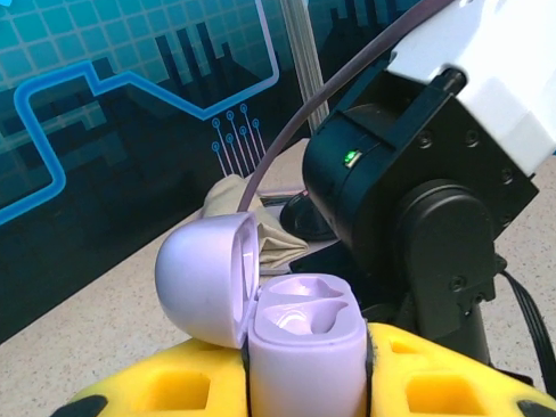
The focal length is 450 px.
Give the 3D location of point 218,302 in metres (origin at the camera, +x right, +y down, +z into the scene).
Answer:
(-0.009, 0.014, 0.070)

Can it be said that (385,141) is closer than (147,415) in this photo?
No

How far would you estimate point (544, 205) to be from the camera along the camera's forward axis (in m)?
0.552

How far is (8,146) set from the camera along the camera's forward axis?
582 mm

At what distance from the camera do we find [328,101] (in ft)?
3.173

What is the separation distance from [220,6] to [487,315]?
662mm

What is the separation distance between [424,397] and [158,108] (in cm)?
72.0

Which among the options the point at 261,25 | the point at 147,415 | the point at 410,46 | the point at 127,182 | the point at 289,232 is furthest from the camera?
the point at 261,25

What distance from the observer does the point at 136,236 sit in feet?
2.395

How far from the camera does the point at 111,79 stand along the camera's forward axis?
664 millimetres

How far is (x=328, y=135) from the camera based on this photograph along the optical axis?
185mm

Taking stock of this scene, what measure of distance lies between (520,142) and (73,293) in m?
0.663

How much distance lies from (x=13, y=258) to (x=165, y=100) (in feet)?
1.050

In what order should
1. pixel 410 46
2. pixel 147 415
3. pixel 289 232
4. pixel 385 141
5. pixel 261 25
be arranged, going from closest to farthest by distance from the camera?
pixel 147 415 → pixel 385 141 → pixel 410 46 → pixel 289 232 → pixel 261 25

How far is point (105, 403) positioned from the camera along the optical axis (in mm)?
64

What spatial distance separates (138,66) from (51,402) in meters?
0.472

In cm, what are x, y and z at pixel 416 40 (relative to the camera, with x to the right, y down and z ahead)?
(5.5, -6.6, 16.9)

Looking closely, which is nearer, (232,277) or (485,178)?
(232,277)

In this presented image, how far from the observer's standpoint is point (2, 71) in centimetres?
56.4

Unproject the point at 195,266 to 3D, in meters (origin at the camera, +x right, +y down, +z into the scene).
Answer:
(-0.013, 0.009, 0.072)

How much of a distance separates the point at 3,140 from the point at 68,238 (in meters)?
0.158

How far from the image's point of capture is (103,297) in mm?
638

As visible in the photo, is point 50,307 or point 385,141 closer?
point 385,141
